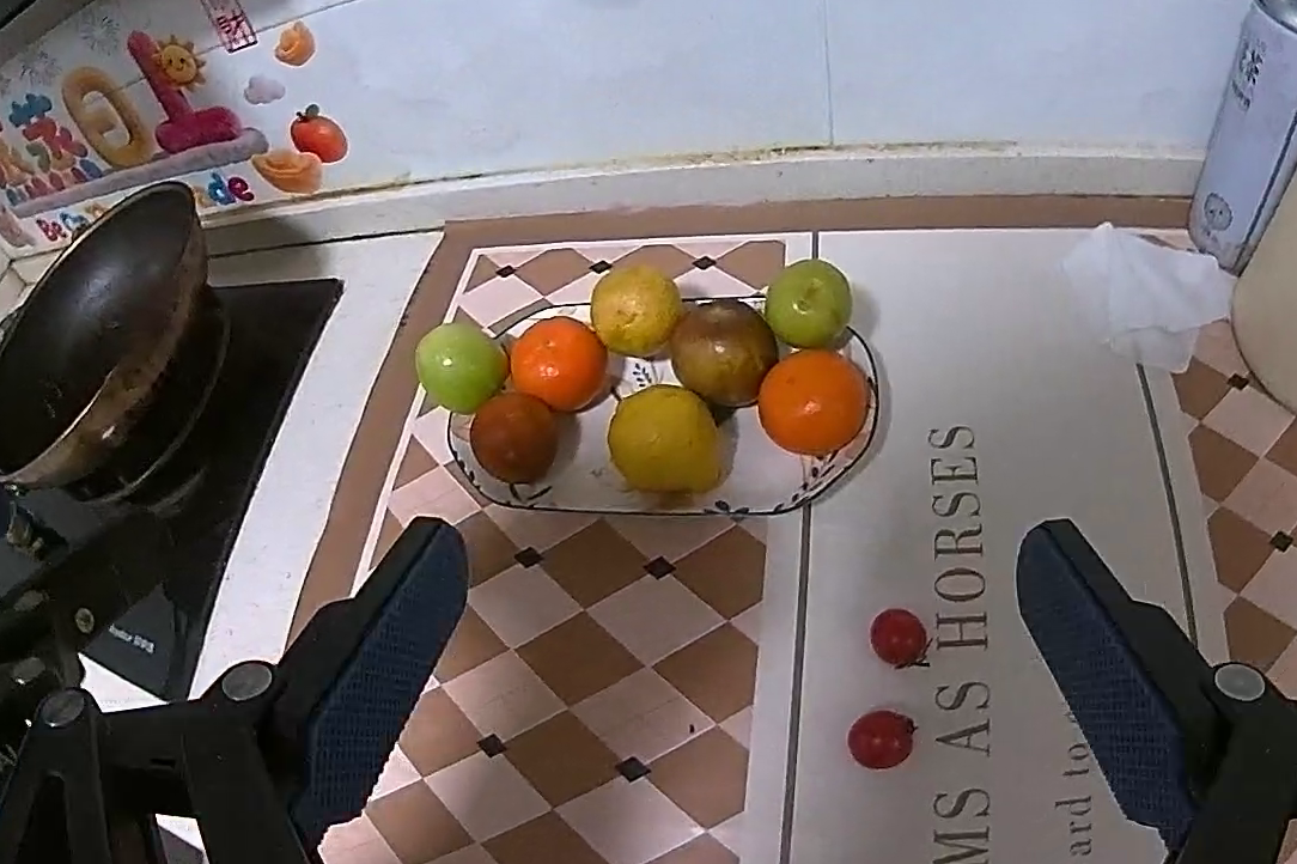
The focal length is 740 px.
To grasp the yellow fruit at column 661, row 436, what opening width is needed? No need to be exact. approximately 0.06 m
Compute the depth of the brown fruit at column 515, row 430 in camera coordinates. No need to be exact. approximately 0.41 m
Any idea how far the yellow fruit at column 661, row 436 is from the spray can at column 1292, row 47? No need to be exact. approximately 0.45 m
